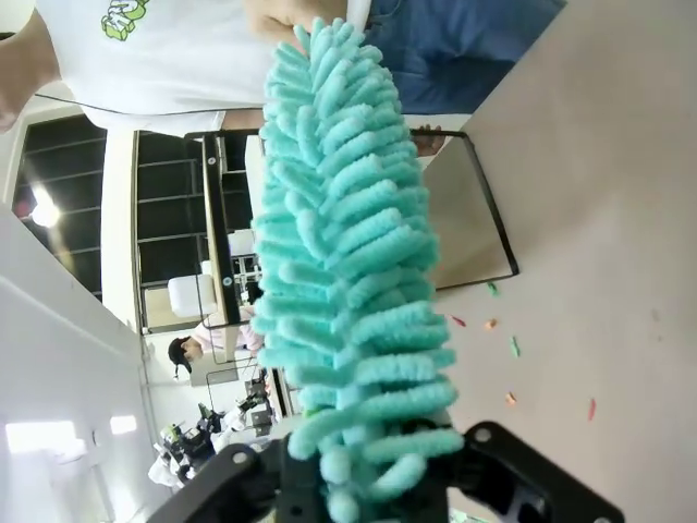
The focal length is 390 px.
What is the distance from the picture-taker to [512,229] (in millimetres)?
453

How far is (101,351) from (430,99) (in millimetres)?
4114

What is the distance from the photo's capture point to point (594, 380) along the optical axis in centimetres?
35.3

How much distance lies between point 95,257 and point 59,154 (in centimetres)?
179.1

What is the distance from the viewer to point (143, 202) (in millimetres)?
5334

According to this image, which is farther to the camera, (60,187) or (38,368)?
(60,187)

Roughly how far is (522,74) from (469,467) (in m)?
0.438

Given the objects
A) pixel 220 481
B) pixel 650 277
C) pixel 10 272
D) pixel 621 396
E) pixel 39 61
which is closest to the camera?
pixel 220 481

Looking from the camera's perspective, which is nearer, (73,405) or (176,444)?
(176,444)

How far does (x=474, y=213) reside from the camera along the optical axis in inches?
20.31

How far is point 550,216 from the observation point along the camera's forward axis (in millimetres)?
392

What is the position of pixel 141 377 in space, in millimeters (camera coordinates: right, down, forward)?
(-2948, 1531, 4893)

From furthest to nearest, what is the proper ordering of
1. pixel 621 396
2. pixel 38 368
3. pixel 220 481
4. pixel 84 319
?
pixel 84 319
pixel 38 368
pixel 621 396
pixel 220 481

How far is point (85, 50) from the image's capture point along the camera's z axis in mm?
435

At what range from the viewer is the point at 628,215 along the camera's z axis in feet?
0.976

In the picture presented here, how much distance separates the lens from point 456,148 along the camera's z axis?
20.66 inches

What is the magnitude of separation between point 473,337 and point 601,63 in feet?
1.328

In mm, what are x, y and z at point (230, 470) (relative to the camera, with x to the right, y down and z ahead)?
(-31, 52, 90)

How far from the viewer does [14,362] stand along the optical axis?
70.43 inches

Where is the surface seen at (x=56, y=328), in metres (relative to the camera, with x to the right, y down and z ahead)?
(-2.366, 0.477, 2.529)

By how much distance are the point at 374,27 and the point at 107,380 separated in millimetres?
4238

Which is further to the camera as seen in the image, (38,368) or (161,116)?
(38,368)

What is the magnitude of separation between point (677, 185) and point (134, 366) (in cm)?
562.1
